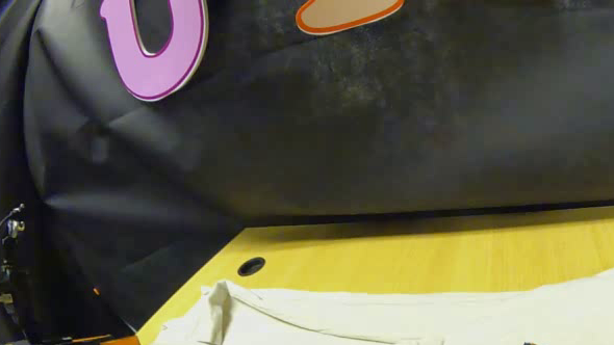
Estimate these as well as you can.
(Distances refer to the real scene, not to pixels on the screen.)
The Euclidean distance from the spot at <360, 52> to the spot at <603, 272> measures 38 centimeters.
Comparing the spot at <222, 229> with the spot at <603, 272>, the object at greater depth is the spot at <222, 229>.
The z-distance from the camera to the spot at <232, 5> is 37 centimeters.
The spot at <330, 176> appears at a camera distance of 45 centimeters.
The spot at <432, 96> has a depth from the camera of 34 centimeters.
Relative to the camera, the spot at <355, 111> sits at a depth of 38 centimeters.
